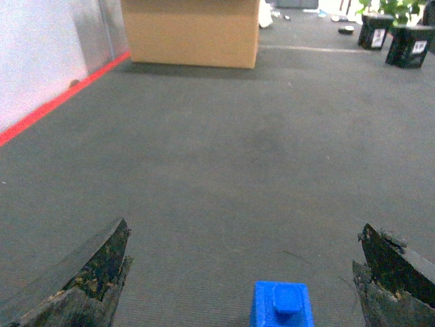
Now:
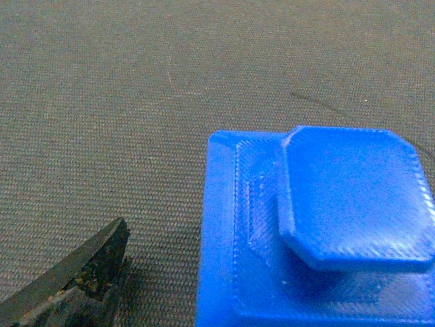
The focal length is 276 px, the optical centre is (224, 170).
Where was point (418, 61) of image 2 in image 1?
[347, 233]
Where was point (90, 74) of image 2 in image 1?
[185, 238]
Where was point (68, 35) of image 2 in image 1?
[172, 216]
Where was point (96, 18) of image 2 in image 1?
[184, 206]
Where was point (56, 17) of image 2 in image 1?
[165, 205]
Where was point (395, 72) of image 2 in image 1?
[335, 239]
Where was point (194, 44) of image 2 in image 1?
[234, 222]
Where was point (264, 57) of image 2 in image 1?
[269, 230]
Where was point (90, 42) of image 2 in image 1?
[183, 220]
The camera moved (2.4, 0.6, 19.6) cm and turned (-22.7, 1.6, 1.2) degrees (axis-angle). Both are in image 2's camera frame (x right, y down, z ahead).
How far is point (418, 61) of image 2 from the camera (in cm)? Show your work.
In image 1: (347, 233)
Lens distortion: small
Corrected for the turn = (347, 233) rotated by (22.7, -1.6, -1.2) degrees = (337, 120)
Shift in x = 337 - 418 = -81 px
Pixels from centre = 337 - 224 = 113 px
Depth = (focal length * move right - pixels from centre * move ahead) / shift = (276 * 2.4 - 113 * 19.6) / (-81) = (662.4 - 2214.8) / (-81) = -1552.4 / (-81) = 19.2 cm
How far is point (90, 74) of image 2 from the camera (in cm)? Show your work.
In image 1: (185, 238)
Lens distortion: small
Corrected for the turn = (185, 238) rotated by (22.7, -1.6, -1.2) degrees = (178, 128)
Shift in x = 178 - 90 = 88 px
Pixels from centre = 178 - 224 = -46 px
Depth = (focal length * move right - pixels from centre * move ahead) / shift = (276 * 2.4 - (-46) * 19.6) / 88 = (662.4 - (-901.6)) / 88 = 1564 / 88 = 17.8 cm
